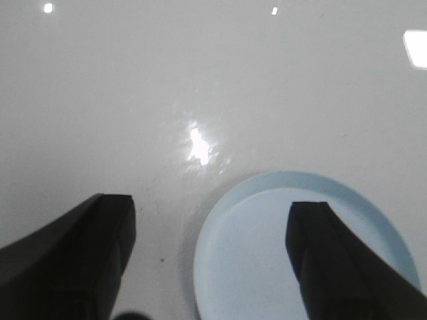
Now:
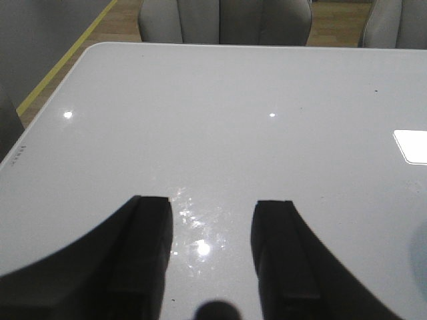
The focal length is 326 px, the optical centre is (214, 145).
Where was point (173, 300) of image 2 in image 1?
[162, 260]
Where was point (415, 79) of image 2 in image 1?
out of view
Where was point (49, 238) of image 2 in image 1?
[9, 181]
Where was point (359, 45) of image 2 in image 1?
out of view
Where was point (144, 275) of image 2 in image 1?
on the gripper
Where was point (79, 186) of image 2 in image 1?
[43, 114]
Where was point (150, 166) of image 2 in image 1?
[131, 89]
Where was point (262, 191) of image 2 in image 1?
[273, 128]
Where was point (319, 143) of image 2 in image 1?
[346, 61]
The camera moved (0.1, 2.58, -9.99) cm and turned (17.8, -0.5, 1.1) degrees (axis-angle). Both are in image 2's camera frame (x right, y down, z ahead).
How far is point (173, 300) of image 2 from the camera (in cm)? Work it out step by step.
In image 1: (162, 260)
Lens distortion: small
With the camera's turn undone = (162, 260) rotated by (-17.8, 0.5, -1.1) degrees = (159, 394)
Shift in y = 394 - 300 = 94 px
Pixels from centre = 394 - 145 = 249 px
Depth = (focal length * move down - pixels from centre * move ahead) / shift = (326 * 2.58 - 249 * (-9.99)) / 94 = (841.08 - (-2487.51)) / 94 = 3328.59 / 94 = 35.4 cm
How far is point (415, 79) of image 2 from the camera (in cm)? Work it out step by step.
In image 1: out of view, so can't triangulate
Estimated depth ~ 66.3 cm
